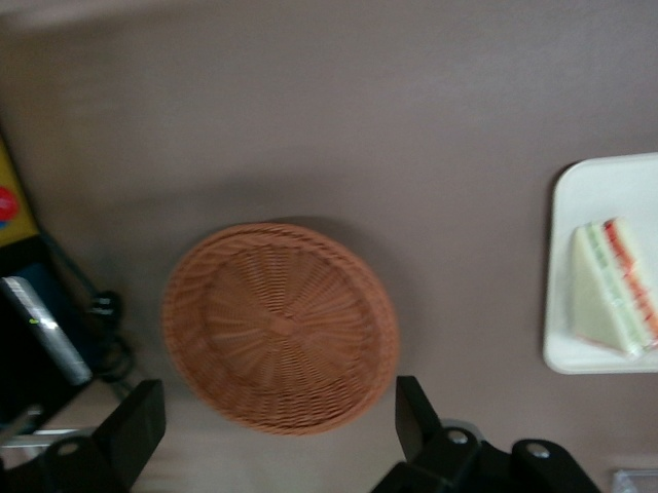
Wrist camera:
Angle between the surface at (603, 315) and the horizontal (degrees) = 87
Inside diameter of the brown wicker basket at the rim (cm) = 27.4
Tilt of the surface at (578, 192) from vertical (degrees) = 88
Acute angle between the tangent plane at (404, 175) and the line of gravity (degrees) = 90
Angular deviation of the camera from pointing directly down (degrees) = 20
